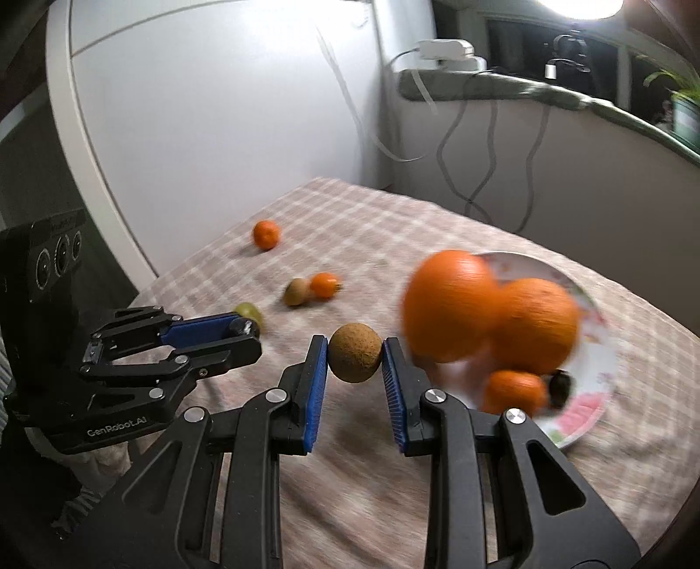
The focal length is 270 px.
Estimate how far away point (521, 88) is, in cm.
33.9
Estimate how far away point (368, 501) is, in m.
0.122
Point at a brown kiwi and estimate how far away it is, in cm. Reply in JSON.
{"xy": [355, 359], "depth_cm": 11.2}
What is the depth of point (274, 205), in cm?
43.8
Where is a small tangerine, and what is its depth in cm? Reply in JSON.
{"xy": [514, 392], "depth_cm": 11.9}
